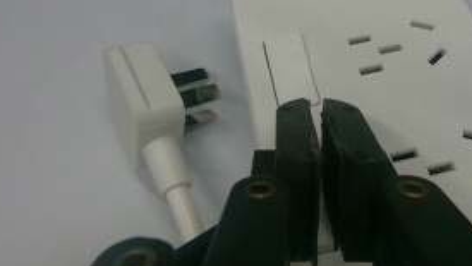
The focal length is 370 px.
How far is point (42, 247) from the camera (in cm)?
12.8
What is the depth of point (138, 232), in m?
0.129
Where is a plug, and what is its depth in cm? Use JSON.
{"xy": [148, 103], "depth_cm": 11.2}
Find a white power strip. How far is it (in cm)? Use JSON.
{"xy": [359, 33], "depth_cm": 13.3}
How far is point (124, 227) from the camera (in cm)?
13.0
